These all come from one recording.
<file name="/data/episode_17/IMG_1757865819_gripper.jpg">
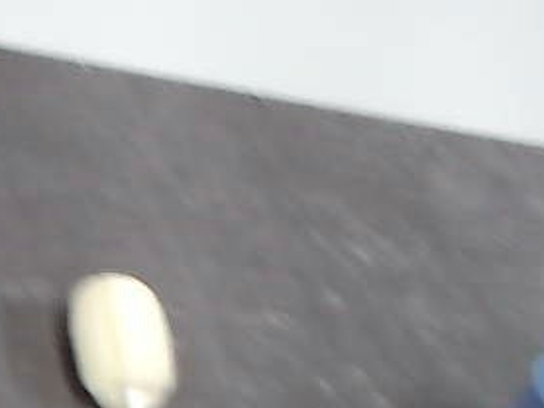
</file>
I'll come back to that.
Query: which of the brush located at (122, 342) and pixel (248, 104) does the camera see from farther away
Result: Pixel (248, 104)
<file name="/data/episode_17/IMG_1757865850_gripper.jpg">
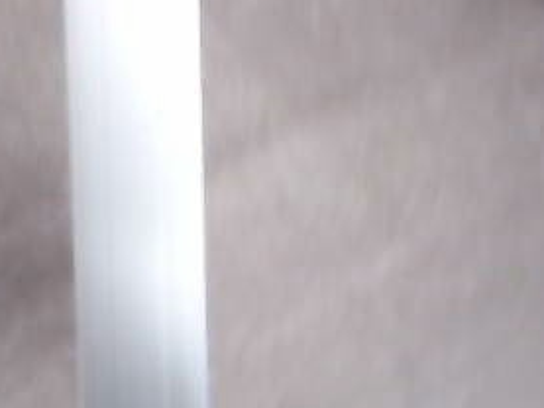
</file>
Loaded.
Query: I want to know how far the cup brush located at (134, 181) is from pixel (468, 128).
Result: Approximately 27.4 centimeters
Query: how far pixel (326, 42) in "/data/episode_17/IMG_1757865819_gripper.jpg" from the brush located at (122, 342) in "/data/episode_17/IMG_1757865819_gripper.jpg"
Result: Approximately 57.1 centimeters
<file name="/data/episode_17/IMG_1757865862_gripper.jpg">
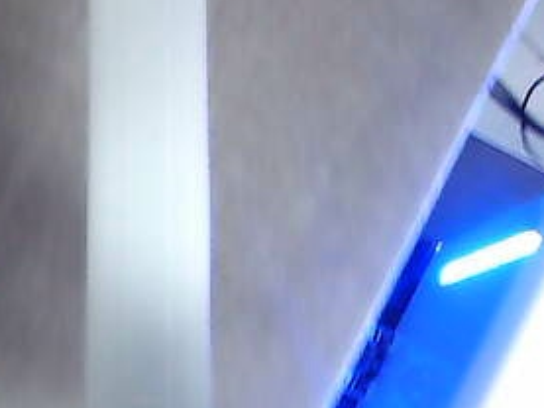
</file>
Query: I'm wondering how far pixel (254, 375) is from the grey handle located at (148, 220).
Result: Approximately 16.0 centimeters
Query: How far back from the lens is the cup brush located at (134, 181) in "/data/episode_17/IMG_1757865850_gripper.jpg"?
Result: Approximately 11.2 centimeters
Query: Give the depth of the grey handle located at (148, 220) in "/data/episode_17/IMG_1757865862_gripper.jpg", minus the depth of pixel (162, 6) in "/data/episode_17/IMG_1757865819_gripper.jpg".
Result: -72.5 centimeters
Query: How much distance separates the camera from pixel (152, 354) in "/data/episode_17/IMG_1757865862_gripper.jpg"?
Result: Approximately 11.1 centimeters
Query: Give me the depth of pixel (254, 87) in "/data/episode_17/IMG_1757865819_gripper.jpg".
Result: Approximately 93.2 centimeters
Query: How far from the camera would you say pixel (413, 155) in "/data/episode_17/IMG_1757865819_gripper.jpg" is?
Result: Approximately 97.6 centimeters
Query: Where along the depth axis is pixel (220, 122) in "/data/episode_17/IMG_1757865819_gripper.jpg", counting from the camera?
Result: Approximately 84.6 centimeters
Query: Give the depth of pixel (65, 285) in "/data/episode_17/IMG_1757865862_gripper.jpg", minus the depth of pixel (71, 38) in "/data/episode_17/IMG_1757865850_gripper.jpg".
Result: 14.3 centimeters
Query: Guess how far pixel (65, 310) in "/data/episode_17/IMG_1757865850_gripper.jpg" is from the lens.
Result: Approximately 31.3 centimeters
